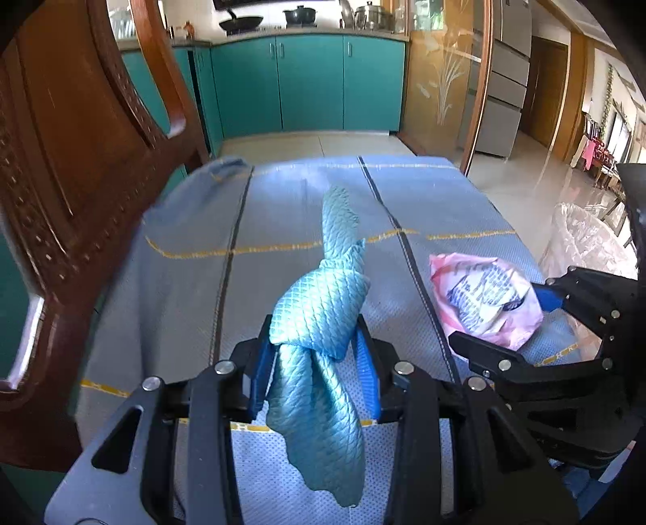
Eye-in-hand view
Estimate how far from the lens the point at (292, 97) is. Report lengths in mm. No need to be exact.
1375 millimetres

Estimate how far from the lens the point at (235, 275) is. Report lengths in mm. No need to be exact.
207 millimetres

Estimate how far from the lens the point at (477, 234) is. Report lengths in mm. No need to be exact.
225 millimetres

